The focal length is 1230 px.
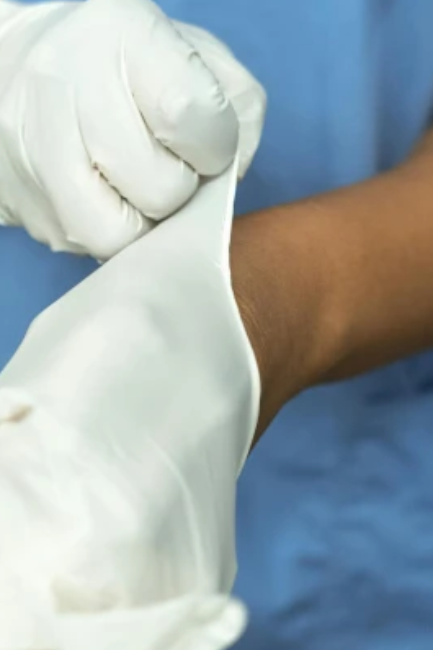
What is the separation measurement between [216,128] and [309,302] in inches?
2.9

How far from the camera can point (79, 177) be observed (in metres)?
0.44

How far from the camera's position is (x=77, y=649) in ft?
1.06

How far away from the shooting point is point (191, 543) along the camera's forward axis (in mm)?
353

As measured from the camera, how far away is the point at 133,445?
0.34m

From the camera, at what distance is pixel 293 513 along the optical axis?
0.65 metres

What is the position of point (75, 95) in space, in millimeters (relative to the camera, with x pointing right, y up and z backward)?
(-50, 81, -438)

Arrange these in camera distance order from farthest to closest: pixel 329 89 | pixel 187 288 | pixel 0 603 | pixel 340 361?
pixel 329 89 > pixel 340 361 > pixel 187 288 > pixel 0 603

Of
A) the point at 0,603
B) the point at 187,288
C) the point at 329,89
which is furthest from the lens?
the point at 329,89

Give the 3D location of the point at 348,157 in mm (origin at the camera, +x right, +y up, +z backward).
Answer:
(63, 80, -594)

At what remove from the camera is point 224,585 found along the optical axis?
0.38 m

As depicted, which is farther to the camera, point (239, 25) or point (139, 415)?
point (239, 25)

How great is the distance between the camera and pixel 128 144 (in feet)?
1.42

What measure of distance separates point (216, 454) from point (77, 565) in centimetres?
6

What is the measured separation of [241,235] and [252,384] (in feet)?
0.27

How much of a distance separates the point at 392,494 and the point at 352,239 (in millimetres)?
218

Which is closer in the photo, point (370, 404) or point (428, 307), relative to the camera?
point (428, 307)

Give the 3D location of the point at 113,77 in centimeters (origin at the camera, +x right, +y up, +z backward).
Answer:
(-4, 9, -43)

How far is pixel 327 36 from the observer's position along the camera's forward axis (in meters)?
0.58

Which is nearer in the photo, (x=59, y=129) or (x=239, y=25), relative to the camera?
(x=59, y=129)

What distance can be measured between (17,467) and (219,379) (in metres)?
0.07

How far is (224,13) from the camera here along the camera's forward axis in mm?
575

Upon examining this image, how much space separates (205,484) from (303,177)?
0.27 metres
